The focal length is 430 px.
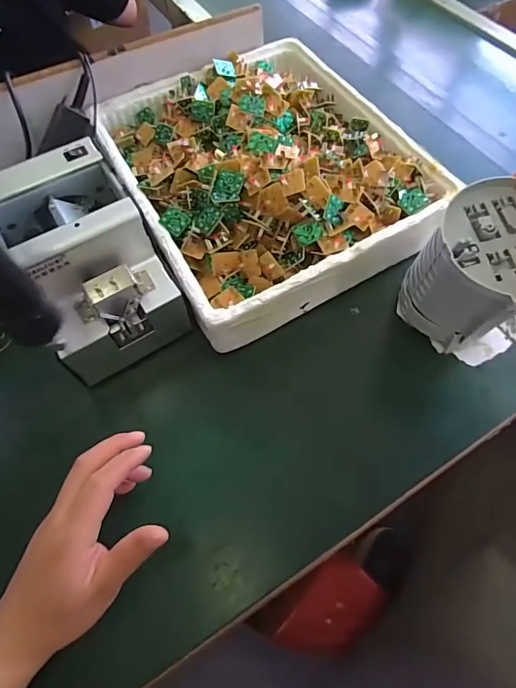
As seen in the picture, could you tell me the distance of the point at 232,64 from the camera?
1.848 ft

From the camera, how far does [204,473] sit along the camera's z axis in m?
0.455

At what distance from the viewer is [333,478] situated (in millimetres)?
504

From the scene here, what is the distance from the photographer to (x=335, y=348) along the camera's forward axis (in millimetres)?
506

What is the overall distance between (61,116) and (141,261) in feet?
0.842

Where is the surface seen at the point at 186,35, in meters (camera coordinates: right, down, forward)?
(-0.098, -0.422, 0.552)

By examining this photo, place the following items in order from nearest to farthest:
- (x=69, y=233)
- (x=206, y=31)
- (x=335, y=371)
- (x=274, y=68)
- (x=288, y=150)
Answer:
(x=69, y=233)
(x=288, y=150)
(x=335, y=371)
(x=206, y=31)
(x=274, y=68)

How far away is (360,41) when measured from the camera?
4.126ft

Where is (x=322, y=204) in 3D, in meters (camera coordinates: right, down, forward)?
(0.070, -0.152, 0.450)

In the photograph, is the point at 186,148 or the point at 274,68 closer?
the point at 186,148

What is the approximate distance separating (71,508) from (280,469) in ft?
0.720

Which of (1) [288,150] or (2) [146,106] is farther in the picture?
(2) [146,106]

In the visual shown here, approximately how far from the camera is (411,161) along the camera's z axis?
492 mm

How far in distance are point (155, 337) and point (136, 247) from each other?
100 millimetres

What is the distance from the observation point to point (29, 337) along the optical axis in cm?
28.9

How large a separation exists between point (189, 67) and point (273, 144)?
0.777ft

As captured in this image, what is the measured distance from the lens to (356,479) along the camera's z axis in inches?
19.92

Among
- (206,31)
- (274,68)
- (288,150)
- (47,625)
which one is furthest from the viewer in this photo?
(274,68)

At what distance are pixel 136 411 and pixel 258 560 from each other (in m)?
0.196

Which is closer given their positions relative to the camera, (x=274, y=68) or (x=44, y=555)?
(x=44, y=555)

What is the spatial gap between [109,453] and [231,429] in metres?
0.142

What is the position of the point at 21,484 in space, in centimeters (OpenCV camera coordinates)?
(-27.2, 15.8, 53.9)

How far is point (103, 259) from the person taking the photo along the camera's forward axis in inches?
16.43
